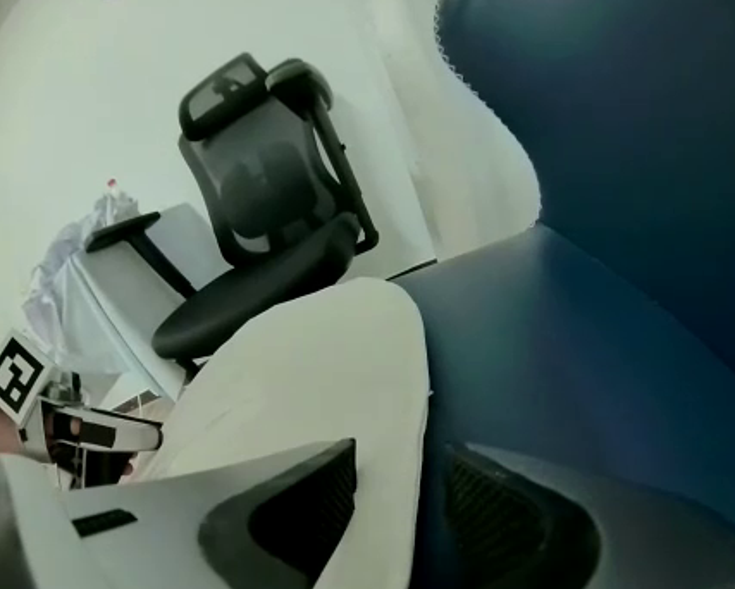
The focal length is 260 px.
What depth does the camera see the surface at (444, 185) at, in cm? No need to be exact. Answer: The surface at (444, 185) sits about 52 cm away.
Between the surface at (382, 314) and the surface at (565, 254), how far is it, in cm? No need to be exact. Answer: Roughly 16 cm in a straight line.
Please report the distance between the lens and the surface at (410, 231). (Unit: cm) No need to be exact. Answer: Estimated at 102 cm.
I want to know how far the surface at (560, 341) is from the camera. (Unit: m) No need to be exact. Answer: Somewhere near 0.12 m.
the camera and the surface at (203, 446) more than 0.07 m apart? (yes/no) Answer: yes
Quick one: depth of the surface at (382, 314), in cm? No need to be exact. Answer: It's roughly 17 cm from the lens.
